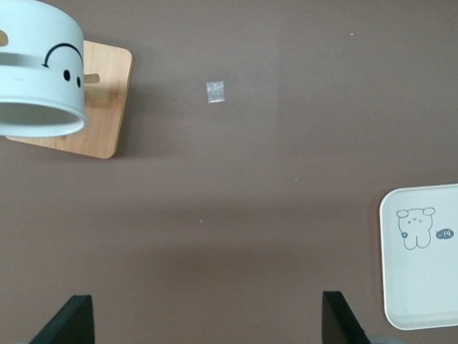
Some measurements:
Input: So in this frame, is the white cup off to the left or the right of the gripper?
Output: left
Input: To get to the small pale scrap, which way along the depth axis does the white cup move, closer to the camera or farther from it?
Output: farther
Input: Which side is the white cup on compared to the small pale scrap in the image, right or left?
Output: left
